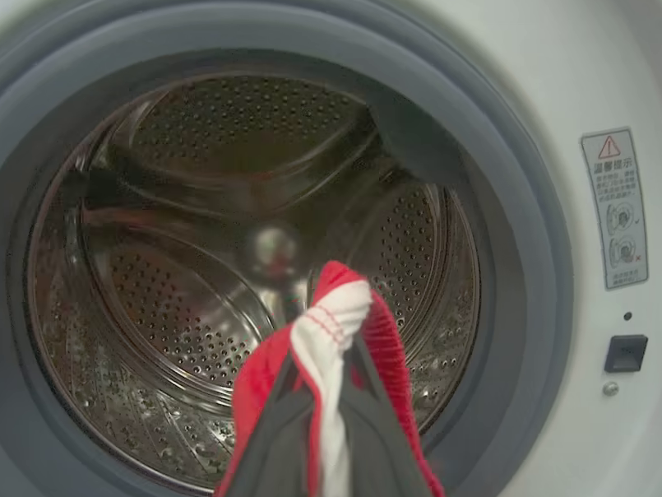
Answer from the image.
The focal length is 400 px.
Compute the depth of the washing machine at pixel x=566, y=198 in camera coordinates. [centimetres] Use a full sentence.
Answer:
In this image, the depth of the washing machine at pixel x=566, y=198 is roughly 19.1 cm.
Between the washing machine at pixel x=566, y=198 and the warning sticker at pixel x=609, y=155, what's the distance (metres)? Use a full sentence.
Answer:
The direct distance between the washing machine at pixel x=566, y=198 and the warning sticker at pixel x=609, y=155 works out to 0.028 m.
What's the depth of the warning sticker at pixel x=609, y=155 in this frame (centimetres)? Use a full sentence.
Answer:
From the viewpoint of this photo, the warning sticker at pixel x=609, y=155 is 18.7 cm away.
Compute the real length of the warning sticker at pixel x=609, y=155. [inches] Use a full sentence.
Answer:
The real-world length of the warning sticker at pixel x=609, y=155 comes to approximately 3.1 in.
